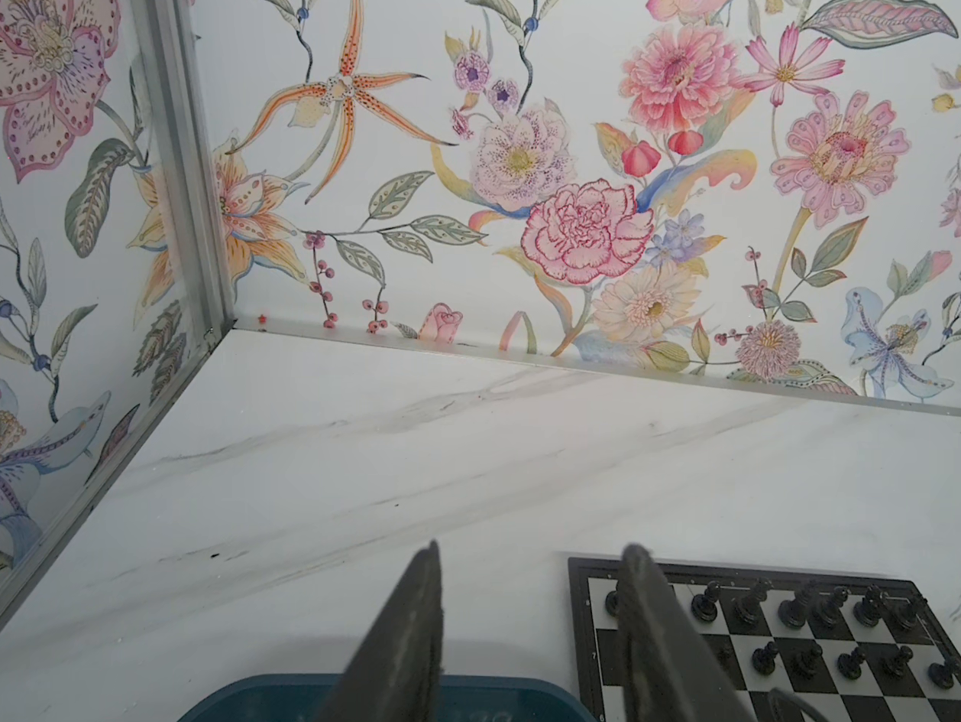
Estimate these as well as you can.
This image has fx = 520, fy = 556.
### Suppose the black pawn located at (704, 600) stays put and the gripper edges left from the camera's view. Does the gap between them shrink?
A. no B. yes
A

### To reach the black pawn located at (704, 600) from the image centre, should the gripper move away from or towards the image's right edge?
A. towards B. away from
A

